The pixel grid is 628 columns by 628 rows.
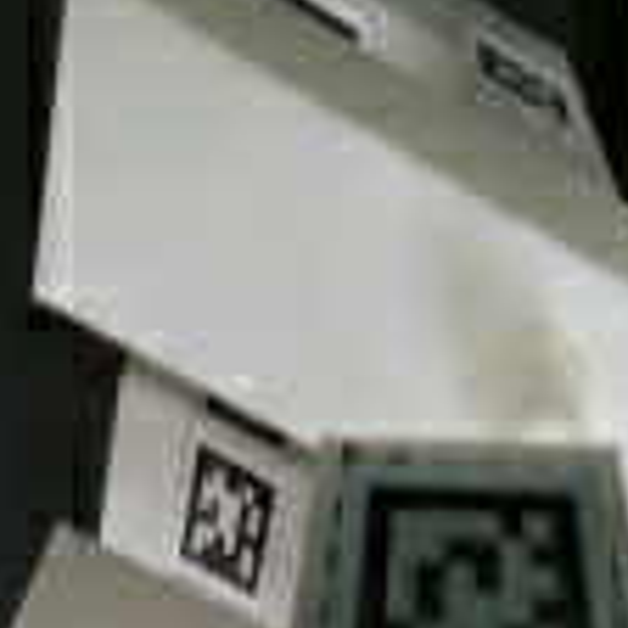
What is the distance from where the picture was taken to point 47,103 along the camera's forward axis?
0.240 metres

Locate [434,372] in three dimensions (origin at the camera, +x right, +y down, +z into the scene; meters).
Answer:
(0.018, 0.005, 0.133)

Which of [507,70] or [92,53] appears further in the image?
[507,70]

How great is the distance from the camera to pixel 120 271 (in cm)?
13.5

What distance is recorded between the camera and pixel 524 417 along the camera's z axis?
0.392 ft

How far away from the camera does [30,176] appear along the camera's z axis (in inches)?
9.63

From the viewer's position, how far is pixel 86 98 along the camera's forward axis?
0.130m

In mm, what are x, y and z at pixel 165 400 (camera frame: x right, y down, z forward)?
(-36, 12, 219)

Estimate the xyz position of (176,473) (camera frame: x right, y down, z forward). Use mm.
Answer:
(-34, 22, 222)

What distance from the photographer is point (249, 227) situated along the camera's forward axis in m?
0.131

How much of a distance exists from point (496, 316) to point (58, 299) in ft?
0.215

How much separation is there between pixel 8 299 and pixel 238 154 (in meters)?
0.143

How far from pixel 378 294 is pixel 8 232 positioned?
0.489ft

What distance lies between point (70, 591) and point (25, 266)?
0.094 meters

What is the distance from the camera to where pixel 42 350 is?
25.5 centimetres

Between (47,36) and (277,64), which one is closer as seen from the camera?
(277,64)

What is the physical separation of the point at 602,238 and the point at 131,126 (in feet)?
0.238

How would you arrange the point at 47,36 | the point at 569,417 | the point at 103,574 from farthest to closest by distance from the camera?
the point at 47,36
the point at 103,574
the point at 569,417

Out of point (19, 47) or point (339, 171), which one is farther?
point (19, 47)

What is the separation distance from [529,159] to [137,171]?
65mm

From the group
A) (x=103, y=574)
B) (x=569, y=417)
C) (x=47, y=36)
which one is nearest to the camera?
(x=569, y=417)

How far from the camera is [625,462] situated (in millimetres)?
133

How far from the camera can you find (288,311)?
13.3cm
